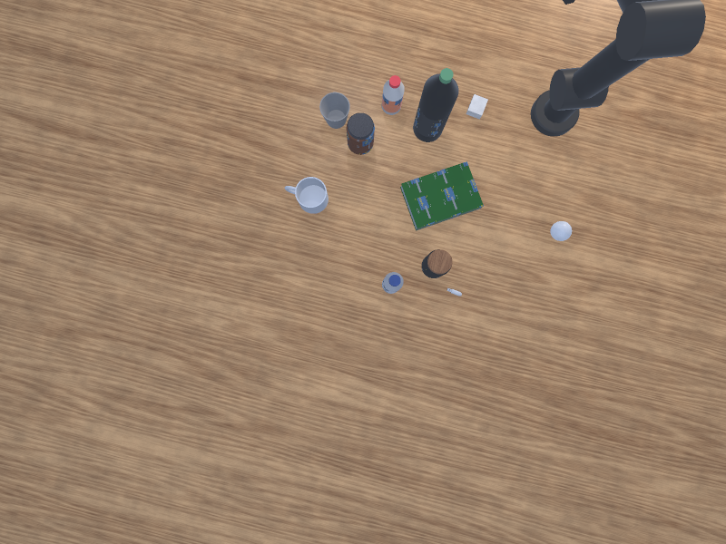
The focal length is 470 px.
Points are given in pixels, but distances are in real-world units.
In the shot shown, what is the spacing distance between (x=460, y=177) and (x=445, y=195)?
70mm

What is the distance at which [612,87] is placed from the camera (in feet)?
4.653

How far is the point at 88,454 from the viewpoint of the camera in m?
1.308

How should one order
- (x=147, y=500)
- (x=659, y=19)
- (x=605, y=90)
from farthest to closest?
(x=147, y=500)
(x=605, y=90)
(x=659, y=19)

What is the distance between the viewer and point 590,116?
140.9cm

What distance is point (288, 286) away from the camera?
135.6cm

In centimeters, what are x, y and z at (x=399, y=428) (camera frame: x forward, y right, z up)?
(131.9, 10.3, -43.7)

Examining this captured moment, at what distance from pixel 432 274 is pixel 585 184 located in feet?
1.807

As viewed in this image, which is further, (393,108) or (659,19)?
(393,108)

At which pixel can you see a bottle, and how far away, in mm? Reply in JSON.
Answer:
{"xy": [436, 105], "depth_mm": 1165}

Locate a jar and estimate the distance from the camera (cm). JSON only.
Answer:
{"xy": [436, 264], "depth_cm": 124.4}

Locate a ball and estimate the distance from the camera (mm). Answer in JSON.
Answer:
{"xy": [561, 230], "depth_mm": 1320}

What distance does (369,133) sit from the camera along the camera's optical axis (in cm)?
126.7

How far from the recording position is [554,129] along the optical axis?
4.490 ft

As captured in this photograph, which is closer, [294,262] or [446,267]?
[446,267]

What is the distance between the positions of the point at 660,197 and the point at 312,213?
40.17 inches

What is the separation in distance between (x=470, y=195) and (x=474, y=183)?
0.036 metres

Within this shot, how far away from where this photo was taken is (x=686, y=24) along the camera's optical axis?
34.18 inches

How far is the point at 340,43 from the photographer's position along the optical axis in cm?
142.7

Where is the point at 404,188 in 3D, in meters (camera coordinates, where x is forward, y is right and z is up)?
(1.349, 0.118, 0.240)
